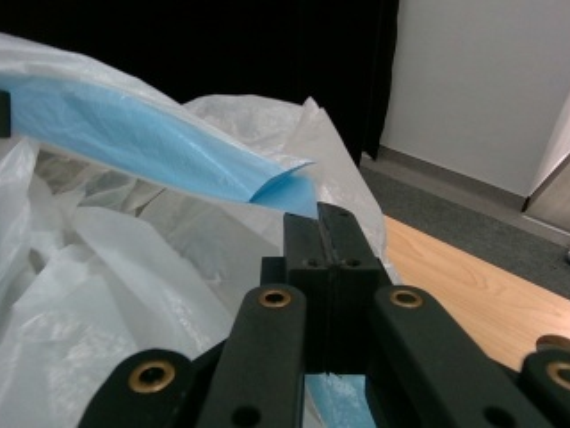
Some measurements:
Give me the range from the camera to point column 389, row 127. 194.5 centimetres
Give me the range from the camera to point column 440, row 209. 169.3 centimetres
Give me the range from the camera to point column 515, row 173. 163.2 centimetres
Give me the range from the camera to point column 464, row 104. 164.7 centimetres
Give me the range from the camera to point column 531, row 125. 151.3 centimetres
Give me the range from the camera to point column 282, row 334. 6.0 centimetres
